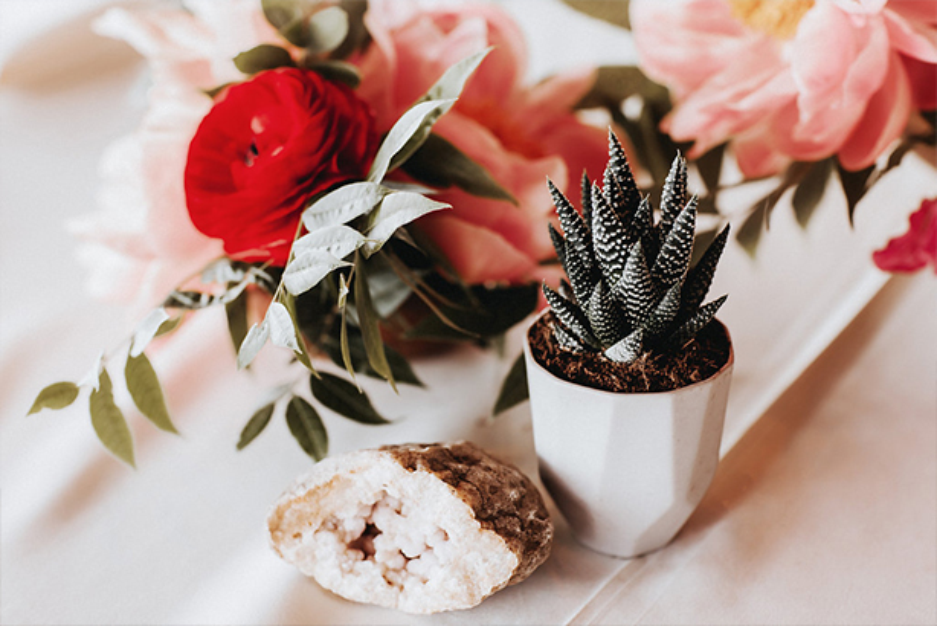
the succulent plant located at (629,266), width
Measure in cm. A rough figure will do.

6 cm wide.

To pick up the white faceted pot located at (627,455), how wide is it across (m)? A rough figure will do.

I'd say 0.06 m.

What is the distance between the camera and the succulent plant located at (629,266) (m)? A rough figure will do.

Estimated at 0.39 m.

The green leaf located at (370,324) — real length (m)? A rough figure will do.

close to 0.05 m

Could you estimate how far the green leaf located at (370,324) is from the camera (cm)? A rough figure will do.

About 45 cm from the camera.

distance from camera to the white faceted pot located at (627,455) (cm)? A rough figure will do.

Somewhere near 42 cm.

